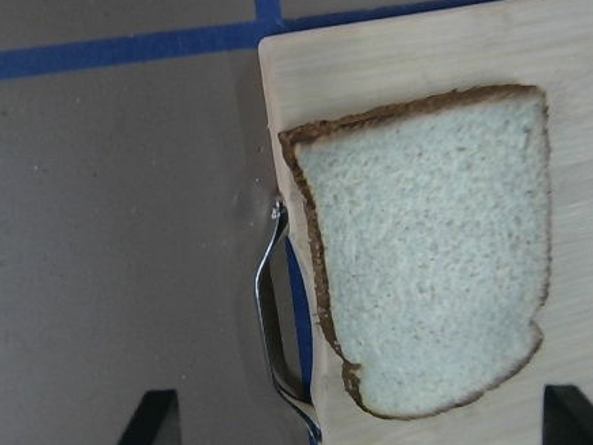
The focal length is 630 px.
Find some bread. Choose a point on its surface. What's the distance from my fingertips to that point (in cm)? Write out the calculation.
Where the fingertips would meet: at (358, 409), depth ≈ 16.0 cm
Bread: at (426, 191), depth ≈ 25.3 cm
Forward = object depth - fingertip depth = 25.3 - 16.0 = 9.3 cm
Right of the fingertips ≈ 3.4 cm
Down from the fingertips ≈ -5.3 cm
Distance = √(forward² + right² + down²) = √(9.3² + 3.4² + (-5.3)²) = 11.2 cm
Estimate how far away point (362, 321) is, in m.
0.26
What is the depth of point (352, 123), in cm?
23.8
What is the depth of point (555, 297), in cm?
29.6
